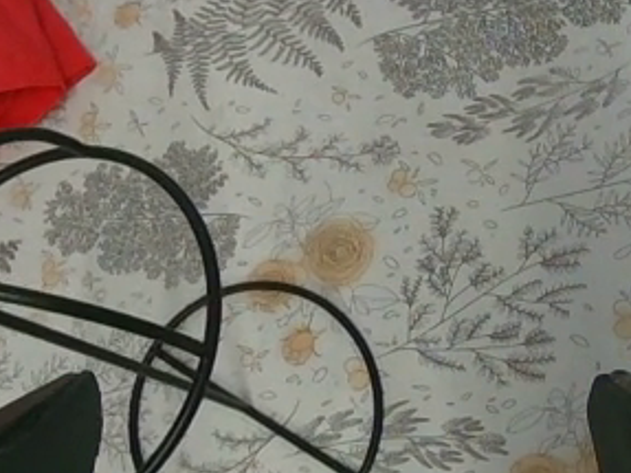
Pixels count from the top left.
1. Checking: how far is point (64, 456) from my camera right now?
13.3 cm.
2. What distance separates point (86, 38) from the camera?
57.2 cm.
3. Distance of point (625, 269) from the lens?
42.9 cm.
